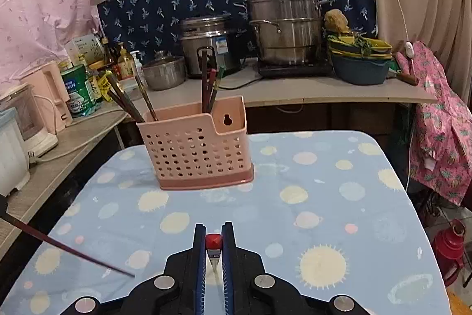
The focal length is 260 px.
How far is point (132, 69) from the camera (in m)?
1.13
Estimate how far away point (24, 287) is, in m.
0.33
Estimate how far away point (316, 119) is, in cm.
83.0
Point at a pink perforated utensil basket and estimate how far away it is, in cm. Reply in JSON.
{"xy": [195, 150], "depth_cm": 43.8}
